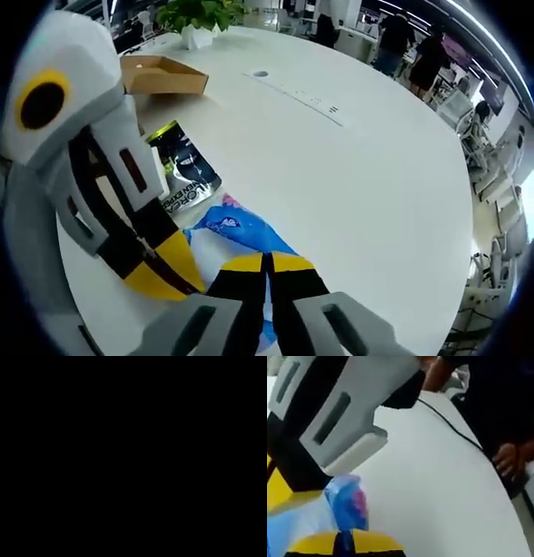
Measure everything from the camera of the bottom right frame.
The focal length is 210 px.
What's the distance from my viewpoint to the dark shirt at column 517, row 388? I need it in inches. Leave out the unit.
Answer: 24
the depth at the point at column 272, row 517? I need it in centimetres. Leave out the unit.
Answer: 11
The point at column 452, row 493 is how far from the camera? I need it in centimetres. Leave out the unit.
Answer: 26
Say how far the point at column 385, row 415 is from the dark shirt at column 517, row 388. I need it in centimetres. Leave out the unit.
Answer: 54
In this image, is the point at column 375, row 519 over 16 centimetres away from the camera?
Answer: yes
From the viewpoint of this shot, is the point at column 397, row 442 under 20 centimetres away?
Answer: no
